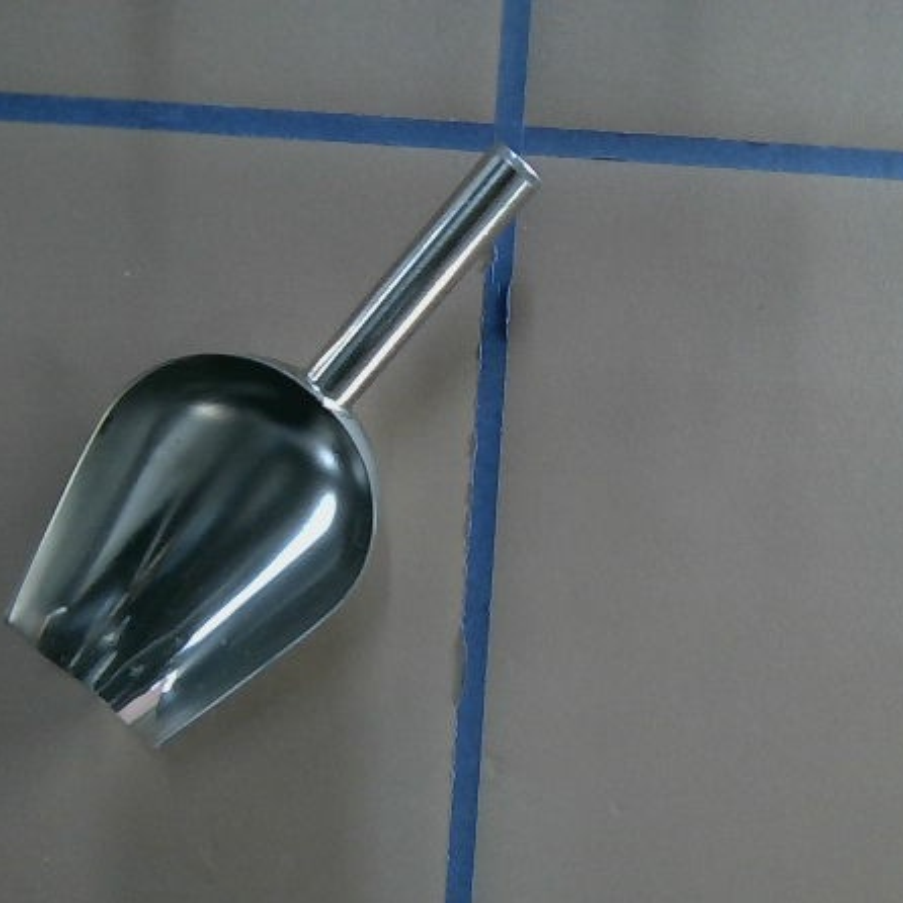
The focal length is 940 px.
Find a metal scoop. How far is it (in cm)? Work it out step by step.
Position in the image: (211, 531)
Edges: (83, 681), (510, 151)
Size in pixels = √((510 - 83)² + (681 - 151)²) = 681 px
True size ≈ 22.9 cm
Depth = focal length · true size / size in pixels = 940 · 22.9 / 681 = 31.6 cm
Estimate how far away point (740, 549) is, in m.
0.345
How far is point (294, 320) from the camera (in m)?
0.338
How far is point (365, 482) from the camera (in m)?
0.309
